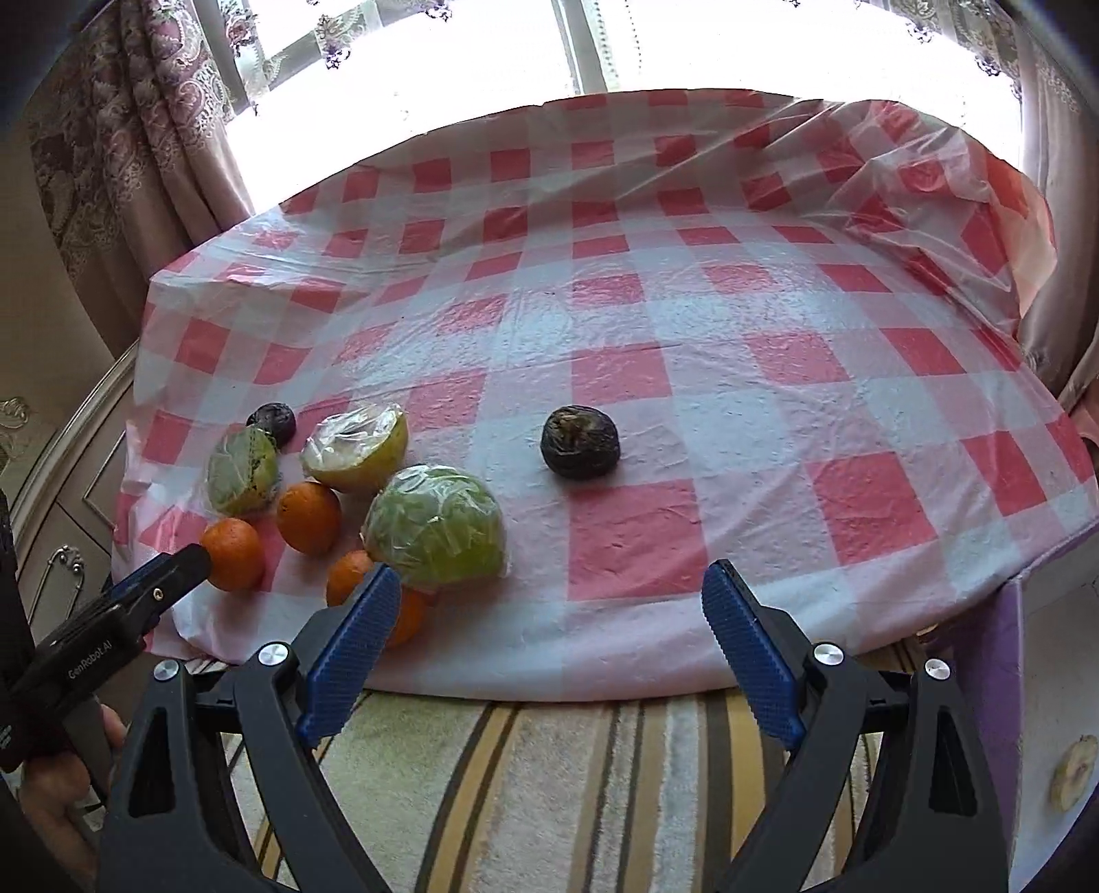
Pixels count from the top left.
Find the true width of the dark round fruit at (x=582, y=448). Roughly is fine.
My estimate is 4 centimeters.

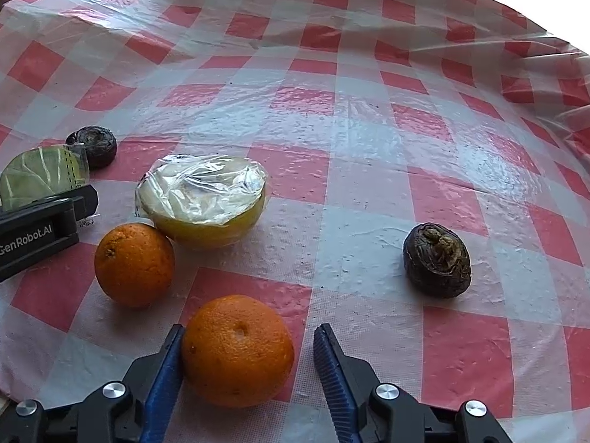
Find the true width of the orange at (x=238, y=352). Roughly is fine.
My estimate is 4 centimeters.

